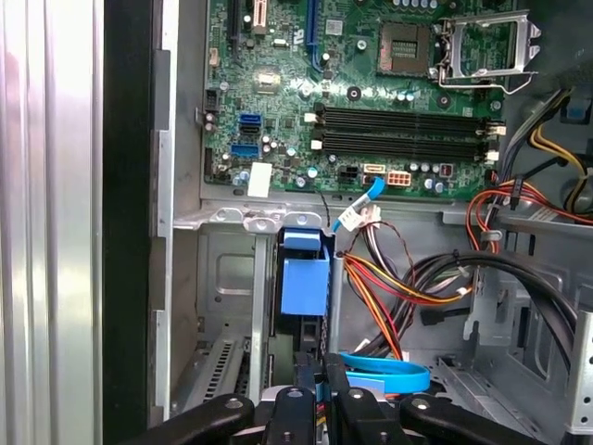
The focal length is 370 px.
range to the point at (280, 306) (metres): 0.173
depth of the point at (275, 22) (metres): 0.291
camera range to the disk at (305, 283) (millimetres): 169
